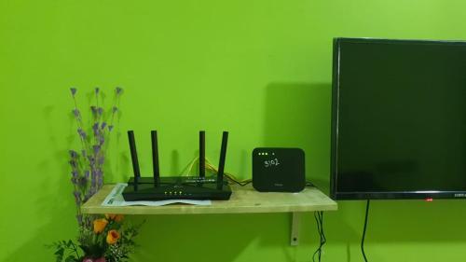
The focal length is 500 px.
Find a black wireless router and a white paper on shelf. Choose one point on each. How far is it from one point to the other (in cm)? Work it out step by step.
Black wireless router: at (176, 182), depth: about 130.1 cm
White paper on shelf: at (121, 201), depth: about 121.7 cm
Gap across the image: about 12.9 cm
Depth gap = 130.1 - 121.7 = 8.4 cm
Total distance = sqrt(gap across the image^2 + depth gap^2) = sqrt(12.9^2 + 8.4^2) = 15.4 cm
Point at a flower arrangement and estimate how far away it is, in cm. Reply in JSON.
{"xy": [90, 149], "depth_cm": 139.8}
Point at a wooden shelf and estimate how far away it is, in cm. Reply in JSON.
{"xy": [225, 207], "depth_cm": 121.0}
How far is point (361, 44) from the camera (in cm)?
130.4
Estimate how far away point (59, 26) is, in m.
1.379
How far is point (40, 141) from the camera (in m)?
1.389
